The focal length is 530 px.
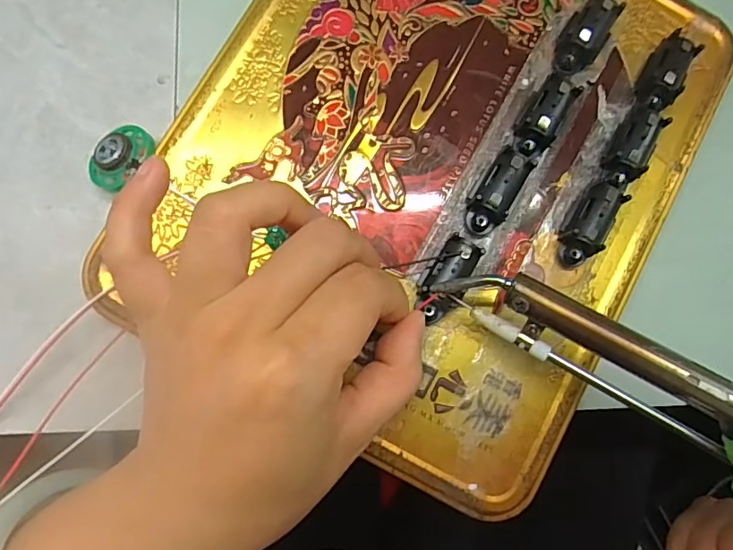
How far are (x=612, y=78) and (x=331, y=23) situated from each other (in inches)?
4.75

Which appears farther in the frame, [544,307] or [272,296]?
[544,307]

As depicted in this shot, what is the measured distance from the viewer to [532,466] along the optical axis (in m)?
0.202

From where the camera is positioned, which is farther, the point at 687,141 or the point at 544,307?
the point at 687,141

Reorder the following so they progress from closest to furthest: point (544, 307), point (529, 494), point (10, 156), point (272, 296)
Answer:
point (272, 296) < point (544, 307) < point (529, 494) < point (10, 156)

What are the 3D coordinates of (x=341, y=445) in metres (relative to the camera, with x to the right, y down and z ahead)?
(-0.007, 0.053, 0.166)

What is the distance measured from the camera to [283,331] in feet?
0.471

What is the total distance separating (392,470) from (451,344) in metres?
0.053

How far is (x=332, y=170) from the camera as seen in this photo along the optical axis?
0.694ft

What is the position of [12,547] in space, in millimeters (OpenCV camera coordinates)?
(-113, 87, 178)

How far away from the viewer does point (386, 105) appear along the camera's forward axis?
215 mm

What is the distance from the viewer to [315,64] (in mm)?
216

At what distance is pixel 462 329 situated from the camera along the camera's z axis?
0.678 ft

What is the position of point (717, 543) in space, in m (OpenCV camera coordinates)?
(0.130, 0.099, 0.187)

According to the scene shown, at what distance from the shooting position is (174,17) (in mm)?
232

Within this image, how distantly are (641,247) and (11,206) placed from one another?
255mm

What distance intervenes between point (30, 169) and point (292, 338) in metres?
0.152

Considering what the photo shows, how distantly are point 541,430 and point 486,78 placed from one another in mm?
144

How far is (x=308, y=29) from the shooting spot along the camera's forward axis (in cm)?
21.8

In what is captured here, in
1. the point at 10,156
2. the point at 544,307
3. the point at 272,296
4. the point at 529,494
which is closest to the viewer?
the point at 272,296

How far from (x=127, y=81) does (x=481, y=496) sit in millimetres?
220

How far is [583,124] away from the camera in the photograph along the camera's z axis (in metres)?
0.217
